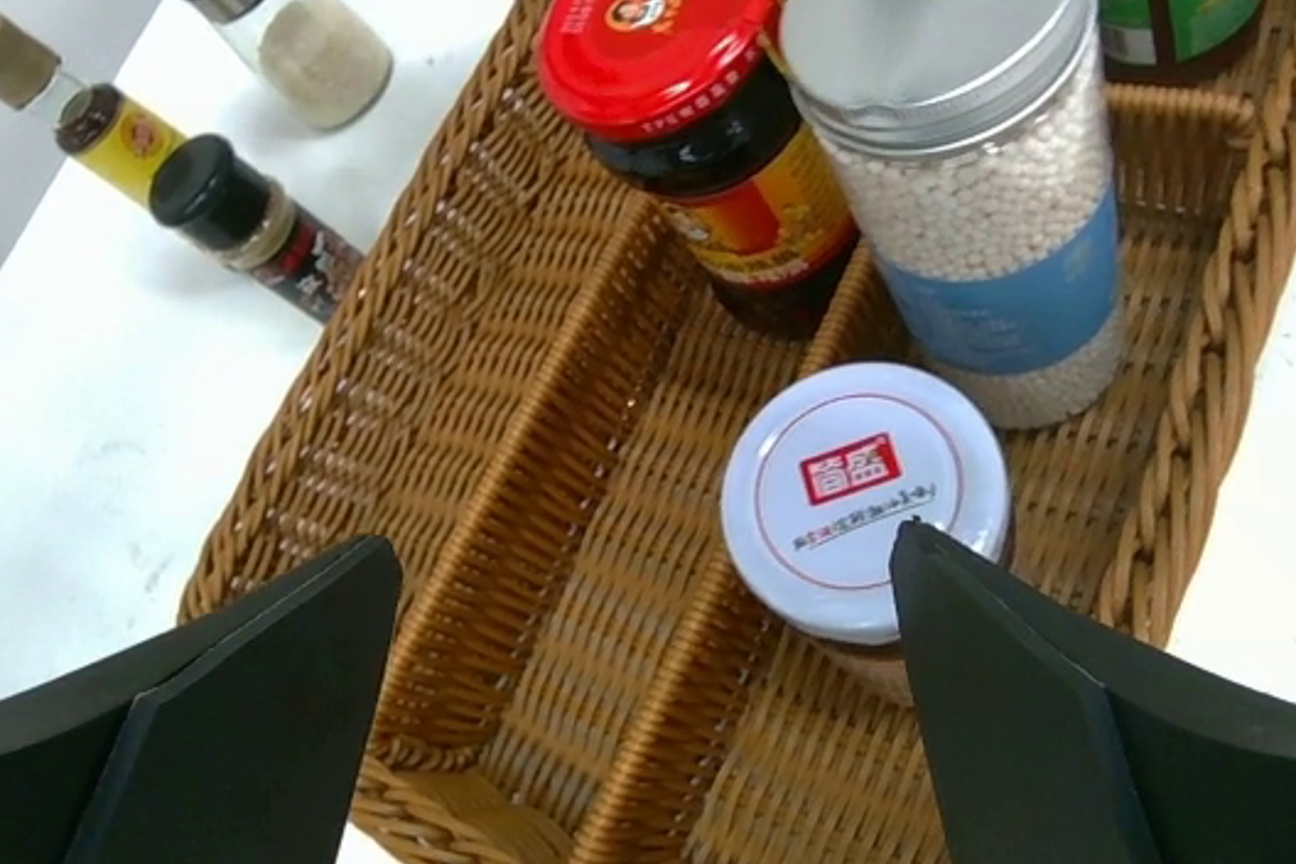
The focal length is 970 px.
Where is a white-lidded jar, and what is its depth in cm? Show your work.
Pixel: (865, 499)
Edges: (789, 624), (946, 384)
Size in the image = sqrt((946 - 789)**2 + (624 - 384)**2) = 287 px
True size ~ 6.2 cm
Distance from the camera = focal length * true size / size in the image = 970 * 6.2 / 287 = 21.0 cm
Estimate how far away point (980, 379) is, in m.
0.27
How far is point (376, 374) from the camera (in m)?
0.37
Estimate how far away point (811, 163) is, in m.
0.26
